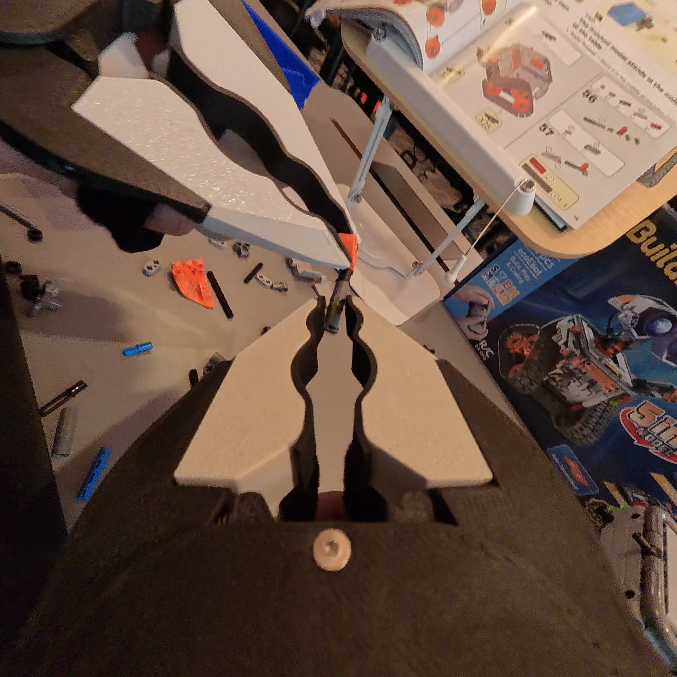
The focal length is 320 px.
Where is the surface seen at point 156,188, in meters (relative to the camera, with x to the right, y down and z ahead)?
(-0.055, -0.046, 0.094)

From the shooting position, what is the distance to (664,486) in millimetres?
304

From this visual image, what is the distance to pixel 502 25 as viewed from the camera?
279mm

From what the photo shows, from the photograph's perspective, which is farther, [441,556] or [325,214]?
[325,214]

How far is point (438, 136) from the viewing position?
0.931 ft

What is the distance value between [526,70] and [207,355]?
14.15 inches

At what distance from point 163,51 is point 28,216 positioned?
183 millimetres

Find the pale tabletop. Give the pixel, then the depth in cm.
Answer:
(120, 319), 21.1 cm

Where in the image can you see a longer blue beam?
(94,473)

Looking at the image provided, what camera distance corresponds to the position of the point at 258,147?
4.96 inches

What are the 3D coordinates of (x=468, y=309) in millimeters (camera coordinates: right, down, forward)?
(173, -41, 426)

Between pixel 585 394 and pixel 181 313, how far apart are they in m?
0.398

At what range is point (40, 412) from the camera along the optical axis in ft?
0.536

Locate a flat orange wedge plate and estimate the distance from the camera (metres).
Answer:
(193, 282), 0.254 metres

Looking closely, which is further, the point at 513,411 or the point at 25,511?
the point at 513,411

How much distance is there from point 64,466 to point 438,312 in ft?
1.311

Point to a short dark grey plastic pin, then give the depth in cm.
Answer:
(336, 306), 13.9 cm

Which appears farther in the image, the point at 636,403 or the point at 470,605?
the point at 636,403

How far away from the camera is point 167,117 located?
0.318 feet

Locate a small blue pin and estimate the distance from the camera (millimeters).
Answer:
(137, 349), 202 millimeters

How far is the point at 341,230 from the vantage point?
142mm

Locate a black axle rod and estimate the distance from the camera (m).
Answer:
(220, 294), 0.258 m

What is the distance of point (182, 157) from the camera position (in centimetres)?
9.9
